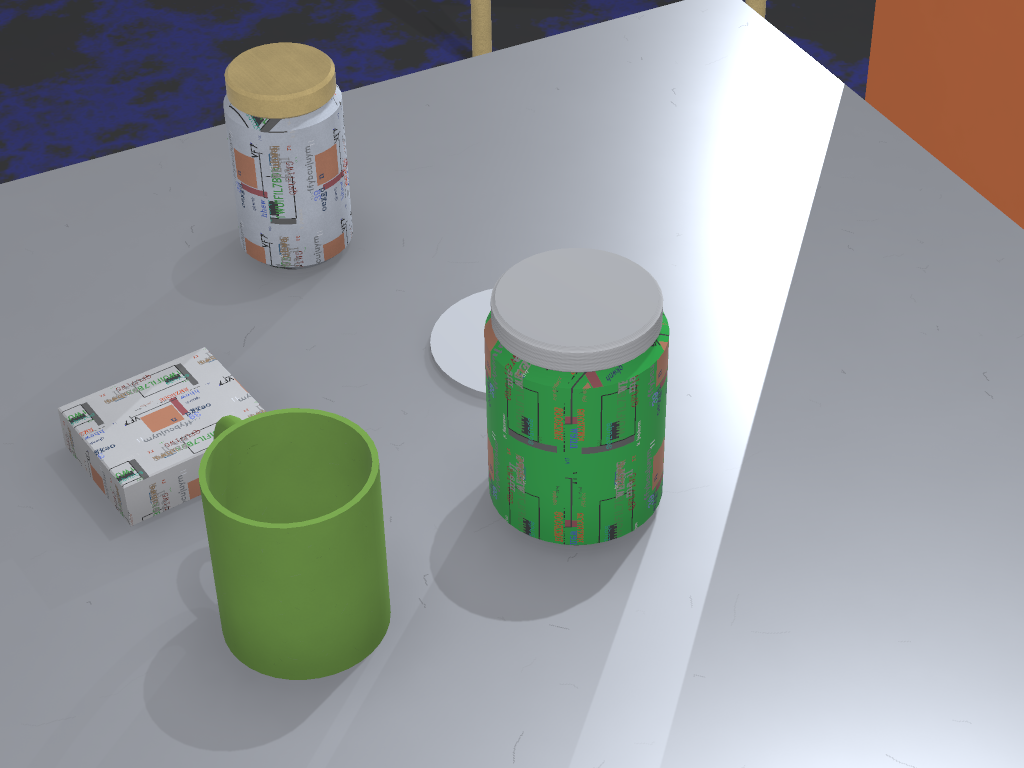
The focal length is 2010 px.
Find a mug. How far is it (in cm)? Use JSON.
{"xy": [297, 570], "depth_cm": 87.4}
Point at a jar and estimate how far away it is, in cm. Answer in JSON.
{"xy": [576, 395], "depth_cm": 91.5}
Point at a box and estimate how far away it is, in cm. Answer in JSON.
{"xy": [153, 432], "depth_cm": 101.2}
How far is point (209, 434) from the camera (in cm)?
101.0
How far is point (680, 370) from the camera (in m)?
1.09
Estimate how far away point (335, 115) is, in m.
1.11
